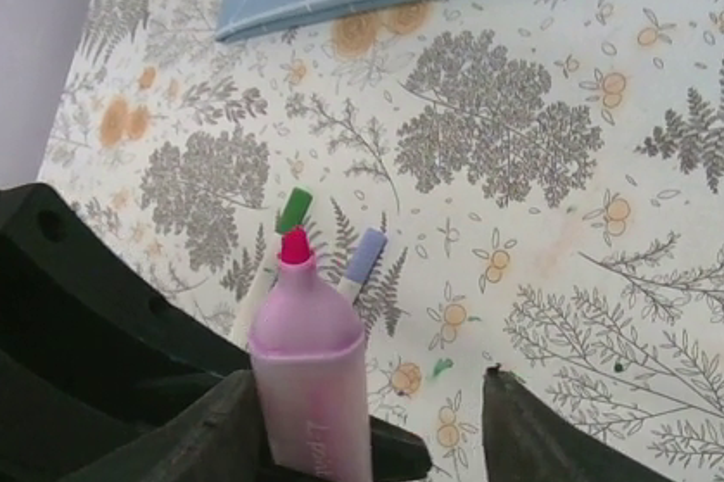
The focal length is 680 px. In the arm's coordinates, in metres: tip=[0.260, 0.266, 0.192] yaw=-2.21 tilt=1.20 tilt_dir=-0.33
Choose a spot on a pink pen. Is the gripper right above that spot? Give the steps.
Pink pen: pixel (306, 341)
Spot straight below the gripper: (372, 388)
Offset right in the image ~ 0.002 m
Offset up in the image ~ 0.007 m
Image right, in the arm's axes = (cos(yaw), sin(yaw)) = (cos(-2.21), sin(-2.21)) = (-0.597, -0.803)
Image up, in the arm's axes = (-sin(yaw), cos(yaw)) = (0.803, -0.597)
Move = offset right * image right + offset up * image up = 0.002 * (-0.597, -0.803) + 0.007 * (0.803, -0.597) = (0.004, -0.006) m
Target = tip + move = (0.260, 0.266) + (0.004, -0.006) = (0.264, 0.260) m
Distance to move = sqrt(0.004**2 + (-0.006)**2) = 0.007 m
Lined up (within 0.02 m)? 0.007 < 0.02, so yes
